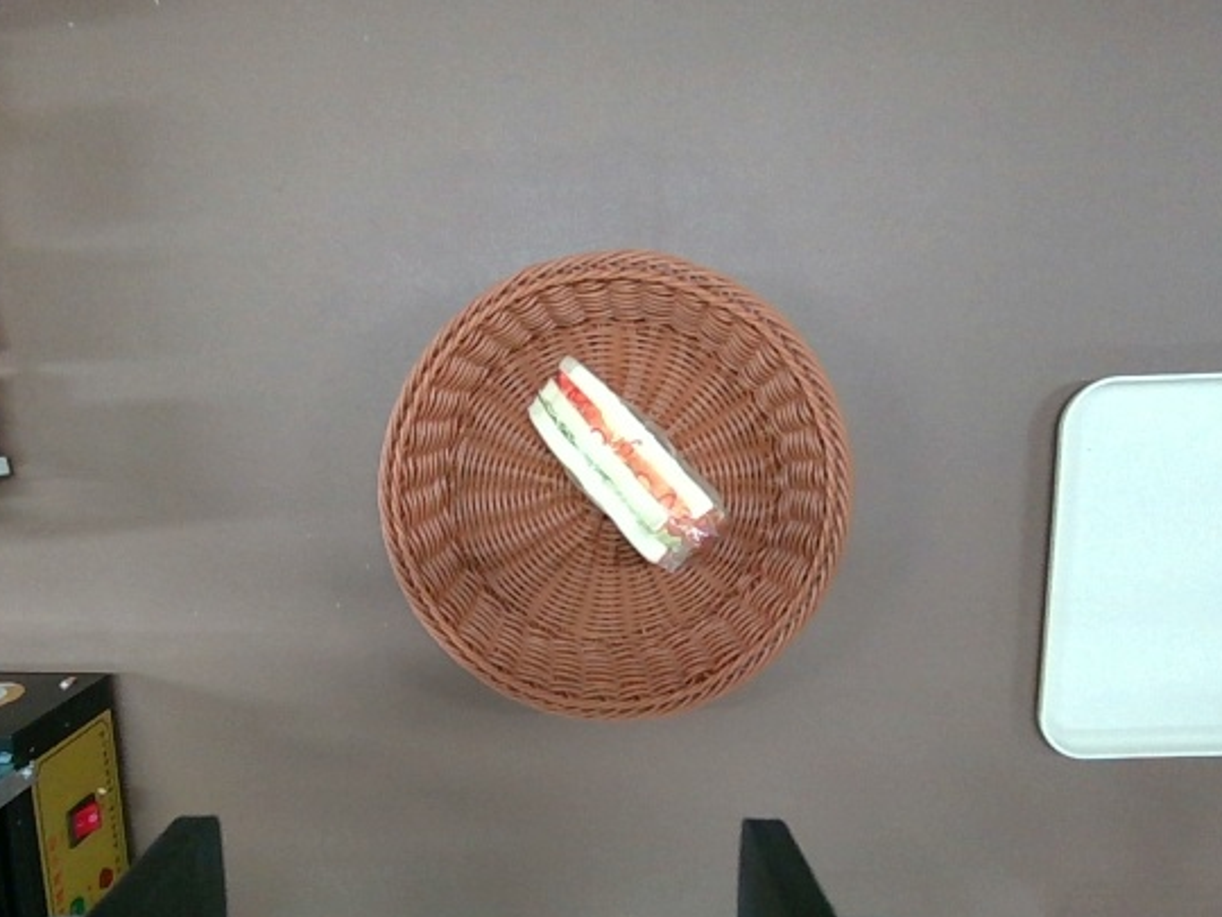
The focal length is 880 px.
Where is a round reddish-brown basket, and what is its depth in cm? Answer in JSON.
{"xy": [478, 585], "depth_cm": 60.1}
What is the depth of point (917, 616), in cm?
61.0
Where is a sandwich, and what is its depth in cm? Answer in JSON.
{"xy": [625, 460], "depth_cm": 50.0}
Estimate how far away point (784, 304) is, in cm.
57.3
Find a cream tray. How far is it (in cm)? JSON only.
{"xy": [1164, 562], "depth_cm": 59.3}
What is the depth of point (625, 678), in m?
0.591
